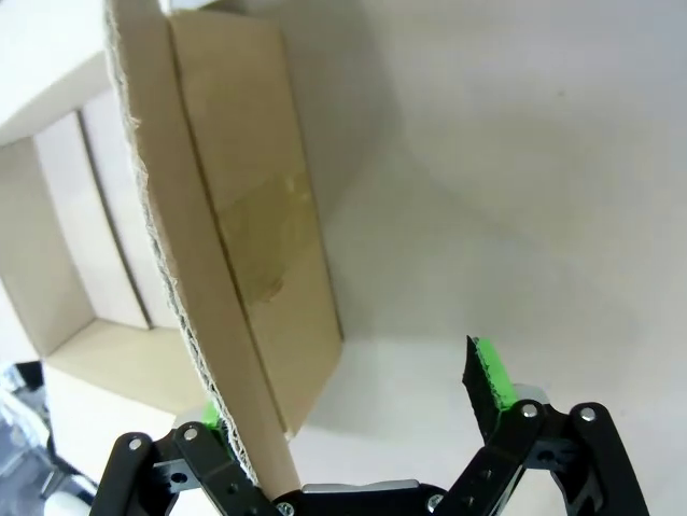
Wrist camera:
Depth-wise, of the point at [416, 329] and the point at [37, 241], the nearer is the point at [416, 329].
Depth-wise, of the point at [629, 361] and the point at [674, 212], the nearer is the point at [674, 212].
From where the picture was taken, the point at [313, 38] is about 8 inches away.
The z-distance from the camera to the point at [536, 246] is 8 inches.
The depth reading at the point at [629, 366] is 8 inches.
